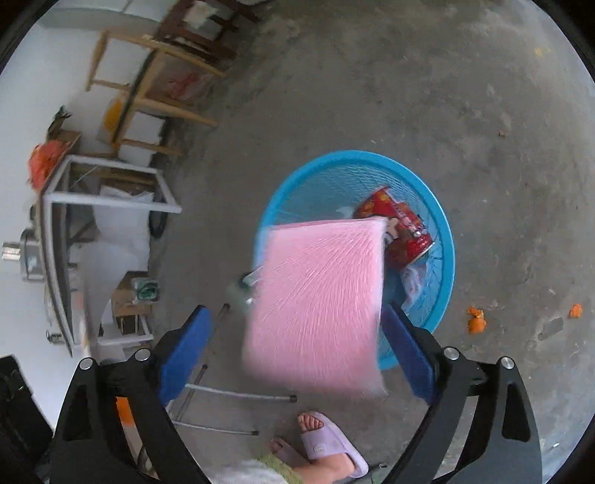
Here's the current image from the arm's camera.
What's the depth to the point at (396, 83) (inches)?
14.7
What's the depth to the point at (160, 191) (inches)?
47.2
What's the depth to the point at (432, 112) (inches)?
13.0
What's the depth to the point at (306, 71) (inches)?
21.1
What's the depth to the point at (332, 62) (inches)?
18.8
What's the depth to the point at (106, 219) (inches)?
44.4
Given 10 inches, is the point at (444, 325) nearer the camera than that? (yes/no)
no
